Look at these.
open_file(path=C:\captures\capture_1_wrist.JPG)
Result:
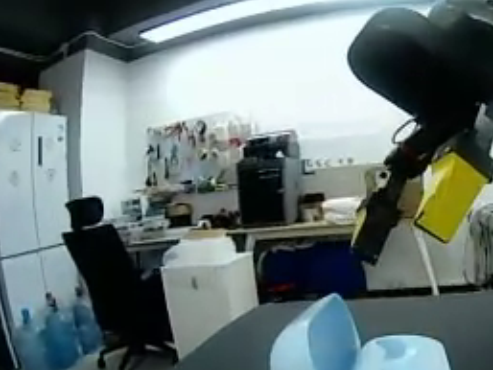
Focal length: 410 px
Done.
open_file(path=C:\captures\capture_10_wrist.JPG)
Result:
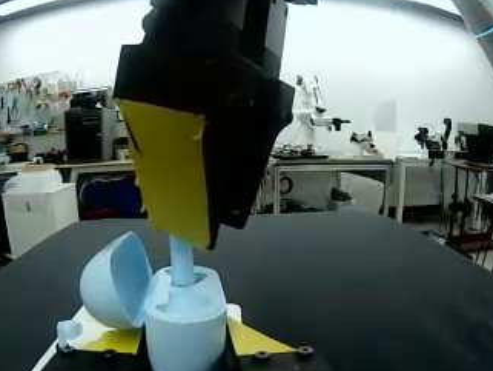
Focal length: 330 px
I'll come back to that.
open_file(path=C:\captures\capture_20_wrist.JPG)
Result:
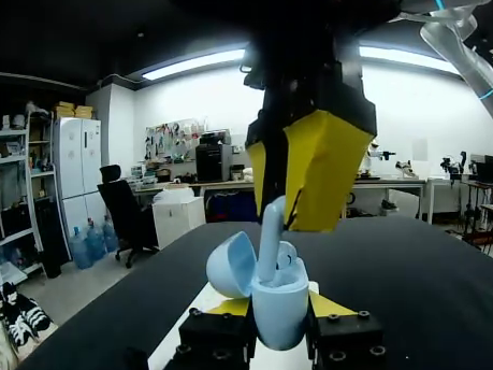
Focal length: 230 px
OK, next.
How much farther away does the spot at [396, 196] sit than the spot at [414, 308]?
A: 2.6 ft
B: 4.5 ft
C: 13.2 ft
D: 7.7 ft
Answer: D: 7.7 ft
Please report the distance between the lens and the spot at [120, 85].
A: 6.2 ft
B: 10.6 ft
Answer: B: 10.6 ft
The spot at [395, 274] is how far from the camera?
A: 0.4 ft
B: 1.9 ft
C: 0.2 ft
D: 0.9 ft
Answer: D: 0.9 ft
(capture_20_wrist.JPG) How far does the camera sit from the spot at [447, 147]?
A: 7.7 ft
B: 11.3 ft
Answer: A: 7.7 ft
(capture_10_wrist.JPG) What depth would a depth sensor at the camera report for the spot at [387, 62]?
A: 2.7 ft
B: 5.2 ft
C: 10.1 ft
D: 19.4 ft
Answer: C: 10.1 ft
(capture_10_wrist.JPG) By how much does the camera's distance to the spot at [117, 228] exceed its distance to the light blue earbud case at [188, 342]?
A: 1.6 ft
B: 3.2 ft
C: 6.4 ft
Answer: A: 1.6 ft
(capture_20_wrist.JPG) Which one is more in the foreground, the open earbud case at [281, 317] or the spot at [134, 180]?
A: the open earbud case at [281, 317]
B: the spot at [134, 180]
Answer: A: the open earbud case at [281, 317]
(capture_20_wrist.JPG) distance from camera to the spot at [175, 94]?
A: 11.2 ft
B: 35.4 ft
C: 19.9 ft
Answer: A: 11.2 ft
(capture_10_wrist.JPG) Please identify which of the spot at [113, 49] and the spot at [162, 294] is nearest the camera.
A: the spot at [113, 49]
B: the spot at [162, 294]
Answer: B: the spot at [162, 294]
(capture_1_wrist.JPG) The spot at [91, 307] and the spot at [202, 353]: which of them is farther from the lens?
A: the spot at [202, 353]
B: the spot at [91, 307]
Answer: B: the spot at [91, 307]
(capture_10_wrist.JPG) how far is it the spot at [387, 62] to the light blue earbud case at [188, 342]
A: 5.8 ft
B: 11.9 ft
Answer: B: 11.9 ft
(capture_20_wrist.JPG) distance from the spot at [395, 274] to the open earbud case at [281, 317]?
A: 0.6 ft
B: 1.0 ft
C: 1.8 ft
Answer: B: 1.0 ft
